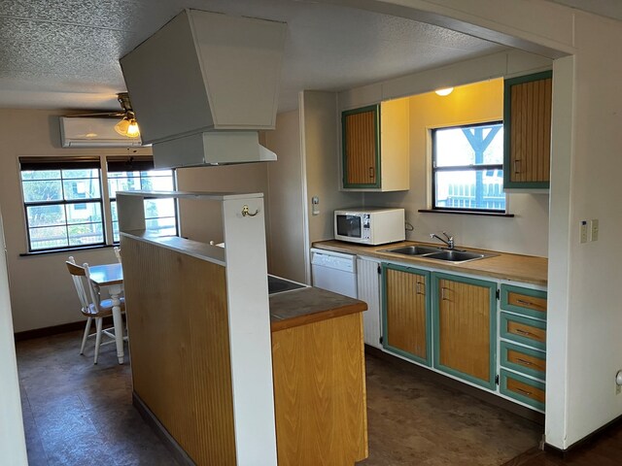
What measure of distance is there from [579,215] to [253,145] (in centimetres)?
172

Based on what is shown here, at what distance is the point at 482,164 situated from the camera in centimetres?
400

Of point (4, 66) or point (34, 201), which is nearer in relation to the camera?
point (4, 66)

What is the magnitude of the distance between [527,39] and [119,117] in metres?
4.35

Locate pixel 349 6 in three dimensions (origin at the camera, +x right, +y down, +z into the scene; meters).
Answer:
(0.14, -0.82, 1.81)

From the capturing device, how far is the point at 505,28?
216 centimetres

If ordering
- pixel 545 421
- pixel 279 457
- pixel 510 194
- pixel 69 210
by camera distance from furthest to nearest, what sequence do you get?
1. pixel 69 210
2. pixel 510 194
3. pixel 545 421
4. pixel 279 457

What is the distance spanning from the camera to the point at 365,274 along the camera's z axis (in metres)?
4.20

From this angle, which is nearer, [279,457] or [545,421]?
[279,457]

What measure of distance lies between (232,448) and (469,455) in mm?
1393

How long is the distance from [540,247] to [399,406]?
4.94ft

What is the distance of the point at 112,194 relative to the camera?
553cm

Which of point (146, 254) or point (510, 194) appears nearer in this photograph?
point (146, 254)

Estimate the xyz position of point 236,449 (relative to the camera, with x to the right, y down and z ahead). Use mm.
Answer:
(-322, 937, 2178)

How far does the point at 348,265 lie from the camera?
4348mm

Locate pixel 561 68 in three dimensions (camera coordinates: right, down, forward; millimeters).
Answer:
(1256, -827, 2521)

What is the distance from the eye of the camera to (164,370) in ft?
9.78

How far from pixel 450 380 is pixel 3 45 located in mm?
3485

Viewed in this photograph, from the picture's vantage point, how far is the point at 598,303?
9.11ft

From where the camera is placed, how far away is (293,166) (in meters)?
5.65

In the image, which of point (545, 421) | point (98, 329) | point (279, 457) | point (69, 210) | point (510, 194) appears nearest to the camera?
point (279, 457)

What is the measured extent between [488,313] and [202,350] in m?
1.86

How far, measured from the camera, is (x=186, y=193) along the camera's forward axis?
2.53m
